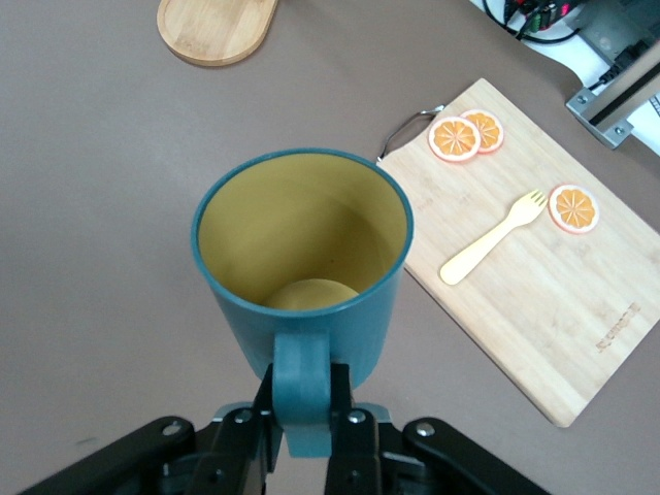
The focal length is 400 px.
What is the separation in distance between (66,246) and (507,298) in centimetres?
47.4

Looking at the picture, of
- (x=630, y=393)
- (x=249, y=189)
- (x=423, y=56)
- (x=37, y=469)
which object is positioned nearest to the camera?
(x=249, y=189)

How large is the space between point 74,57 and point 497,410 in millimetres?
634

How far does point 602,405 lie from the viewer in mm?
406

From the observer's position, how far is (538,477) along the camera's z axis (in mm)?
390

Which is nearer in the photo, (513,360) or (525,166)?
(513,360)

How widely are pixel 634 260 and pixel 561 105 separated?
0.208m

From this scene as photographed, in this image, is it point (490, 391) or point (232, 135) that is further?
point (232, 135)

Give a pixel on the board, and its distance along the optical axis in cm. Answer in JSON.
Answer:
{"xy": [557, 330], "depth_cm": 41.4}

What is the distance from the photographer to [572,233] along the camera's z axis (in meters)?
0.440

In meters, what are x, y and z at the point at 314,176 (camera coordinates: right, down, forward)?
(-0.008, -0.033, 0.175)

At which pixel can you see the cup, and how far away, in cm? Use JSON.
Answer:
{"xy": [299, 258], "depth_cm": 21.2}

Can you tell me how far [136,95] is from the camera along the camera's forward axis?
47.6 centimetres

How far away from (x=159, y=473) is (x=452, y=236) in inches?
15.00

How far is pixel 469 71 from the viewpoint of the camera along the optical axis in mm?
507

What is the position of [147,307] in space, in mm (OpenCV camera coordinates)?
(-193, 58, 414)

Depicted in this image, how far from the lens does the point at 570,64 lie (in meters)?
0.526

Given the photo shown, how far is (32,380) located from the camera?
39.1cm

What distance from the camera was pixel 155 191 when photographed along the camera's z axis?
447mm
